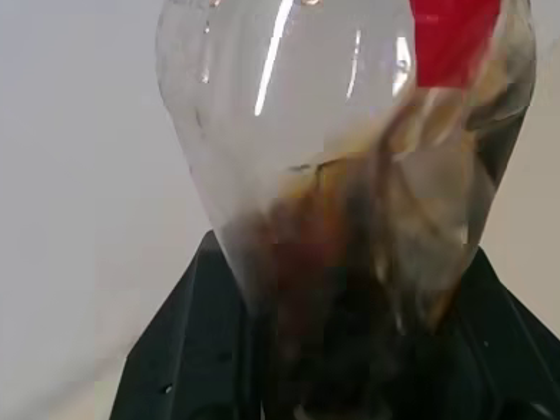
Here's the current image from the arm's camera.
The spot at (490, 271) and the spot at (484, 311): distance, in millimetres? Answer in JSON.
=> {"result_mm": 9}
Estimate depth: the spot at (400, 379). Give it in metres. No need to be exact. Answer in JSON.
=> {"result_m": 0.07}
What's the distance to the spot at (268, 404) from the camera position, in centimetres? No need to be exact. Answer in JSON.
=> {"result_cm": 7}
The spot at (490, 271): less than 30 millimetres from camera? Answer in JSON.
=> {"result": false}
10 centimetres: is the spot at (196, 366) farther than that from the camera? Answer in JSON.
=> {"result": false}
